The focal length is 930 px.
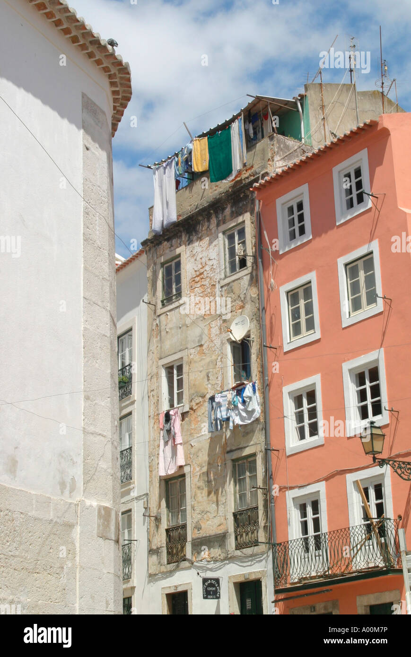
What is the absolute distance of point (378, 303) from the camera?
67.3ft

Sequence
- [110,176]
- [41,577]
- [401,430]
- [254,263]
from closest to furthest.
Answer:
[41,577]
[110,176]
[401,430]
[254,263]

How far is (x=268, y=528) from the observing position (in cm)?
2192

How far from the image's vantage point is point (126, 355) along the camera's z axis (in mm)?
28562

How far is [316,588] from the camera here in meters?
20.0

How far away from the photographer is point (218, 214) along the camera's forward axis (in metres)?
26.0

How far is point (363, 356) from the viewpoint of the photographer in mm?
20562

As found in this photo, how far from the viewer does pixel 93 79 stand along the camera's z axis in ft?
46.5

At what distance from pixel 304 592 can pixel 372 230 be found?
8.24 metres

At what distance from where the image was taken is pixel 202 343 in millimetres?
25219

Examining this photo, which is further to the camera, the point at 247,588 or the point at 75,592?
the point at 247,588

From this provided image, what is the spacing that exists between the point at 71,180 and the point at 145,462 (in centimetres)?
1441

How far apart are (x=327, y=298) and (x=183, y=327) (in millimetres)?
5511

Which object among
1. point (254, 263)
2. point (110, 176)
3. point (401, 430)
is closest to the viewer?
point (110, 176)

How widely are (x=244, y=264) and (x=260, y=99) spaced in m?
4.67

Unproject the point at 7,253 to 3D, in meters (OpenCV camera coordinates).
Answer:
(-2.50, -0.95, 11.73)

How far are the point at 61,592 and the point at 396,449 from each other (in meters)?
9.97

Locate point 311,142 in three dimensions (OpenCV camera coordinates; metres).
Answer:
(2.99, -5.21, 26.03)

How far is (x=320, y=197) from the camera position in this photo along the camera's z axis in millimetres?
22875

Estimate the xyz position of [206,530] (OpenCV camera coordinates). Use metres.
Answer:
(0.02, 5.13, 23.53)

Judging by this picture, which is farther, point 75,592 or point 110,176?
point 110,176

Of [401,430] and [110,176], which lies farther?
[401,430]

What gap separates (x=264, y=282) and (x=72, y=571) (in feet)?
44.1
